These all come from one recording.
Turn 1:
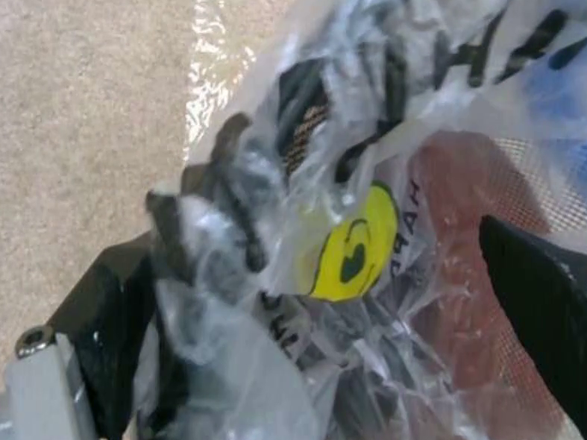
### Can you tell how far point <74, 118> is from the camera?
33.4 cm

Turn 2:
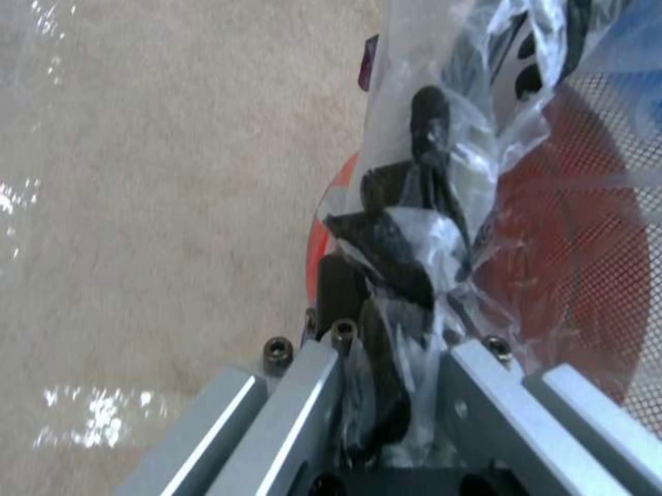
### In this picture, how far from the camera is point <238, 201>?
45.9 cm

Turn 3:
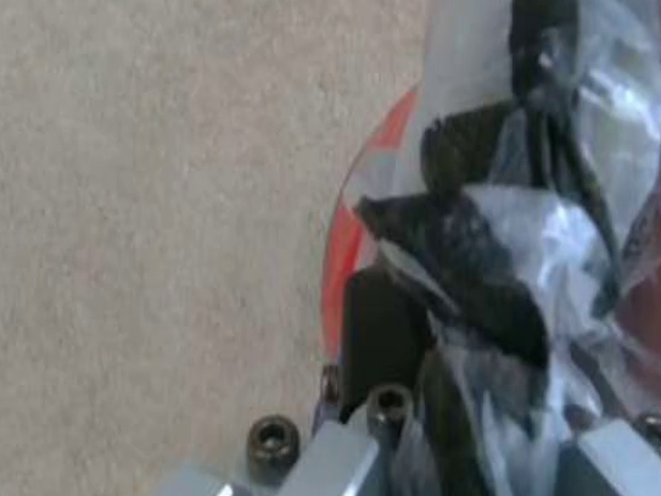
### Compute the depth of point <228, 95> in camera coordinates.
47.3 cm

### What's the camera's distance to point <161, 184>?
44.4 cm

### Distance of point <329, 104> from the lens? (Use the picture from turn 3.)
50.0 cm

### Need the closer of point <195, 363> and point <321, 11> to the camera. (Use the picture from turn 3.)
point <195, 363>

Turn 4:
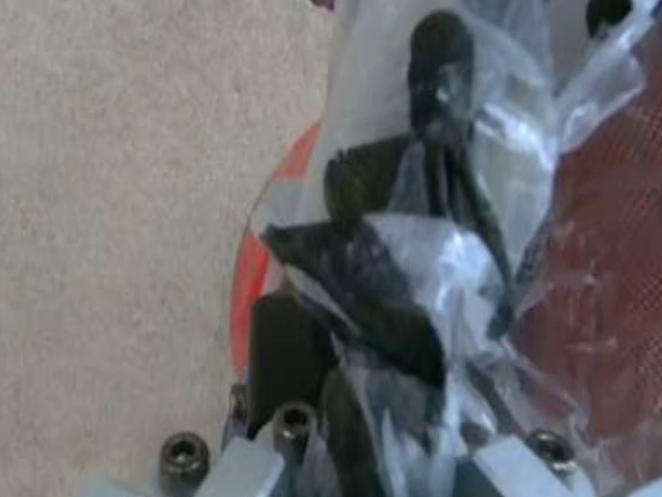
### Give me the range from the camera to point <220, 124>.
47.2 cm

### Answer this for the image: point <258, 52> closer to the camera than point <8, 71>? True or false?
false

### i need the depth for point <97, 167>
41.8 cm

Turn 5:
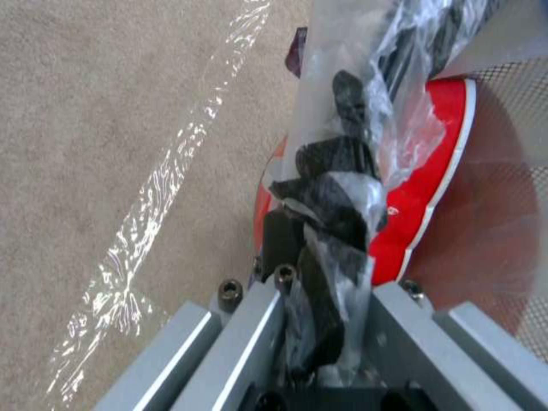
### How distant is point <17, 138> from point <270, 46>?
35.5 cm

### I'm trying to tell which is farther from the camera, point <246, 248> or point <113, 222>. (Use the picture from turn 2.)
point <246, 248>

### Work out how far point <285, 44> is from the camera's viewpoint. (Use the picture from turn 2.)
52.1 cm

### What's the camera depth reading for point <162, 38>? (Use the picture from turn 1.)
33.5 cm

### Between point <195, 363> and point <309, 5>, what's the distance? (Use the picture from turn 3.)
24.3 cm

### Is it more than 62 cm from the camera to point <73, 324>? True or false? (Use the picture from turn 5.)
false

